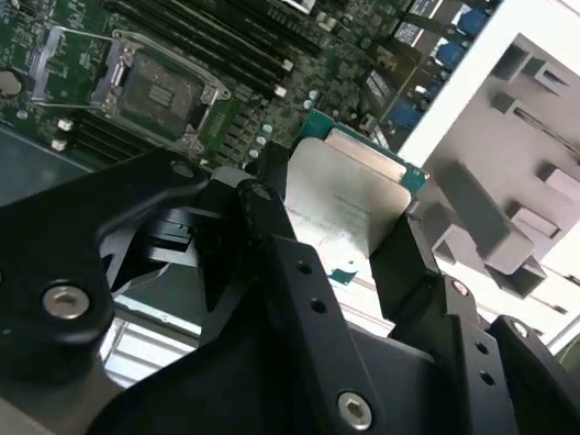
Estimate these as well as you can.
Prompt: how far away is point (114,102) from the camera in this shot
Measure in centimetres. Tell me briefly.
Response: Looking through the camera, point (114,102) is about 37.7 cm away.

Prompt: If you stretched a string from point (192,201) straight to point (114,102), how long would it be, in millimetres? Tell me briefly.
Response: distance from point (192,201) to point (114,102) is roughly 316 mm

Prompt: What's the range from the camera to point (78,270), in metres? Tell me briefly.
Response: Along the camera's viewing axis, point (78,270) is 0.068 m out.

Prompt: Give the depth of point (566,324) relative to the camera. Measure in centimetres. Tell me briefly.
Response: Seen from the camera, point (566,324) lies at a depth of 51.0 cm.

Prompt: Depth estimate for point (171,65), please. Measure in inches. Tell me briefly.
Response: Looking through the camera, point (171,65) is about 14.3 in away.

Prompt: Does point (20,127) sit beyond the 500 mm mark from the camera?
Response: Nope

